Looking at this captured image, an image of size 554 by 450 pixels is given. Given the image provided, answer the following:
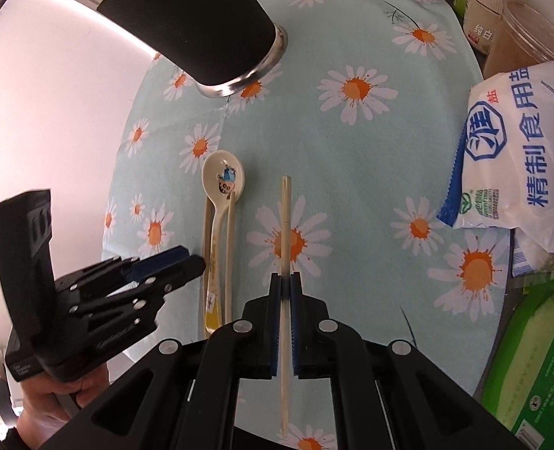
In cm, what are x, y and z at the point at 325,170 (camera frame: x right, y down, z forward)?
(3.4, -3.9, 16.4)

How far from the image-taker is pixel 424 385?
48 millimetres

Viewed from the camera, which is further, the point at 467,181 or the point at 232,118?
the point at 232,118

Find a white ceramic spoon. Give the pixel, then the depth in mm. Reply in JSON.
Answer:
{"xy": [224, 177], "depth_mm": 196}

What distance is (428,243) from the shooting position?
0.129 meters

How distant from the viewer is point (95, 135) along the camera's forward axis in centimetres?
104.8

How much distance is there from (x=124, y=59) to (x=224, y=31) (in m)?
1.595

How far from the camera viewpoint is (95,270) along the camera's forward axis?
161mm

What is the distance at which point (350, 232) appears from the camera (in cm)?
15.2

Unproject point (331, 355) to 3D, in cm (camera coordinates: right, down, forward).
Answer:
(1.8, 4.4, 6.9)

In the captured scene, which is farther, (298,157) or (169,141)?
(169,141)

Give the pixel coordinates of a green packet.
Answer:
[548, 352]

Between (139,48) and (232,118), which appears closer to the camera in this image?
(232,118)

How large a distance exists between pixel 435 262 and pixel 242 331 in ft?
0.409

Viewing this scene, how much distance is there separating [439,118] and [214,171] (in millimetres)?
185

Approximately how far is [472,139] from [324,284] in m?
0.140

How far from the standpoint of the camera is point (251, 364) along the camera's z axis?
6.5 cm

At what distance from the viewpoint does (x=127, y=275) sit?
0.162m

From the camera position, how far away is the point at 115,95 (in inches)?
42.66
